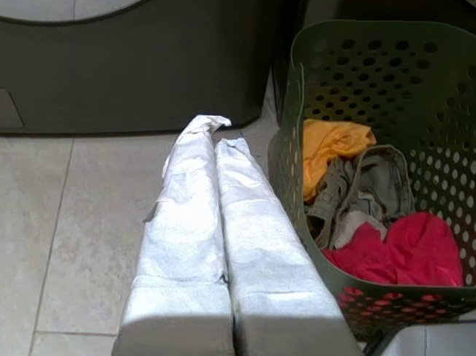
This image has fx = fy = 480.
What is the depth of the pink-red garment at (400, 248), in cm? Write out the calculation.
Actual span ≈ 15.3 cm
Opposite edges: (343, 246), (458, 250)
Apparent span = sqrt((458 - 343)^2 + (250 - 246)^2) = 115 px
Depth = focal length * actual span / apparent span = 480 * 15.3 / 115 = 63.9 cm
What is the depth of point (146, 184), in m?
0.908
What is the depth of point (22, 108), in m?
0.891
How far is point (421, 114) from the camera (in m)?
0.763
